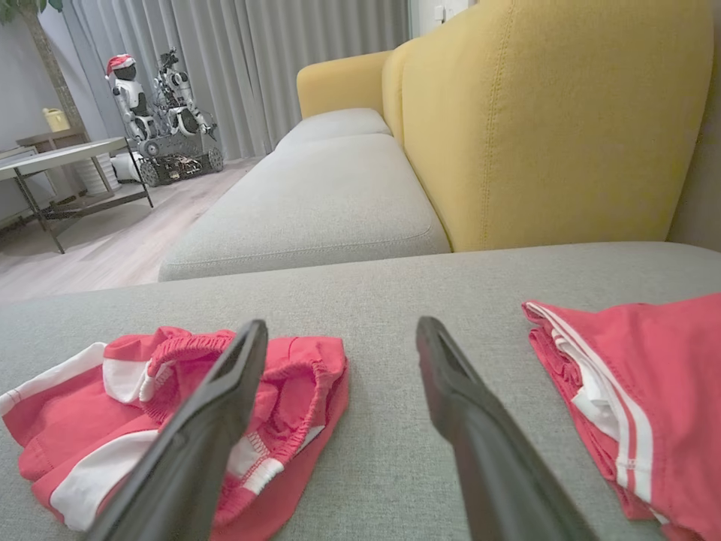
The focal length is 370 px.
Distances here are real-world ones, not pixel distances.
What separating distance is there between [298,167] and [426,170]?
1.226ft

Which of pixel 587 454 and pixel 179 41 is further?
pixel 179 41

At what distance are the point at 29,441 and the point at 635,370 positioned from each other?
1.405 ft

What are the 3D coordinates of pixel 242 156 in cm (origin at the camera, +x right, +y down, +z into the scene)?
(-118.8, -114.4, 374.8)

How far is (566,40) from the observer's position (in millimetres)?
467

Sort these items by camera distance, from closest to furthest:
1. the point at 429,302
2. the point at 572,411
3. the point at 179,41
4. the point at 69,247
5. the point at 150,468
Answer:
the point at 150,468 < the point at 572,411 < the point at 429,302 < the point at 69,247 < the point at 179,41

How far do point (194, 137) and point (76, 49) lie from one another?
147.6cm

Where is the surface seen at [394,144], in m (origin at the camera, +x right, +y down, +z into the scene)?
(0.119, -0.448, 1.371)

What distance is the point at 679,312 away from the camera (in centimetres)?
28.2

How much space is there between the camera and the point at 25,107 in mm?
2701

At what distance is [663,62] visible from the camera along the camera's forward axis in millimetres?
472

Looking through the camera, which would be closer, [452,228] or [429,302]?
[429,302]

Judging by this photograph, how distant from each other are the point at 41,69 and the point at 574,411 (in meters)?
4.20

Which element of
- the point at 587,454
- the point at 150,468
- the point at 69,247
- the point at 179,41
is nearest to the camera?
the point at 150,468

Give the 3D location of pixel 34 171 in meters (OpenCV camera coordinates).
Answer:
(-1.627, -0.499, 1.741)

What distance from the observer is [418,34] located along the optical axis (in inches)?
108.81

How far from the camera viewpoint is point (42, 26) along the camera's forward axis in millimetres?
2824

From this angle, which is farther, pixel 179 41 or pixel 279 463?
pixel 179 41

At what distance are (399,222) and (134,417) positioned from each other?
53.1 centimetres

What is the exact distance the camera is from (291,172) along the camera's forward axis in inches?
41.16

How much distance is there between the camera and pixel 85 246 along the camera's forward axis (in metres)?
1.90

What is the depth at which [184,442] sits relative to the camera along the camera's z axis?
63mm

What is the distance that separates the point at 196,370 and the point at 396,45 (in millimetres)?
3743
